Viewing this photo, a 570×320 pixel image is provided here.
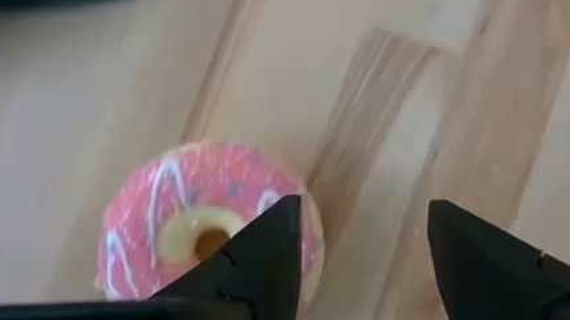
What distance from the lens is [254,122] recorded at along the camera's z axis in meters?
0.182

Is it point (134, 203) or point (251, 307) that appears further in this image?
point (134, 203)

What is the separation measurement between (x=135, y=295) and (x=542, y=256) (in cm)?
13.2

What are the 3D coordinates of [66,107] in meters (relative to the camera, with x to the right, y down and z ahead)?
(-0.092, -0.023, 0.193)

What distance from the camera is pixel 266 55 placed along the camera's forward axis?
18.2 centimetres

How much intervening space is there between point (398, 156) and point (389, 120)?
0.050 feet

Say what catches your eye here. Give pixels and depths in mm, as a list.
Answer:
- pink frosted donut (190,224): 157 mm

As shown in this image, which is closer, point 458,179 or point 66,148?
point 458,179

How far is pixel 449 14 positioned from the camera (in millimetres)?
173

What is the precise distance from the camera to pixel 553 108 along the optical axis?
0.167 metres

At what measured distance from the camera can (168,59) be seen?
0.614ft

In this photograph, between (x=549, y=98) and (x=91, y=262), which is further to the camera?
(x=91, y=262)

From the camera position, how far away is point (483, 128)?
17.0 cm

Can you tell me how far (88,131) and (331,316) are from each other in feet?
0.418

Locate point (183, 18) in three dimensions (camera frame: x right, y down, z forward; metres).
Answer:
(-0.043, -0.061, 0.187)

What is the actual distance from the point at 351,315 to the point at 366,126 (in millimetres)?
78

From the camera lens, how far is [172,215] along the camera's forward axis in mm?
158

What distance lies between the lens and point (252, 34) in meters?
0.183
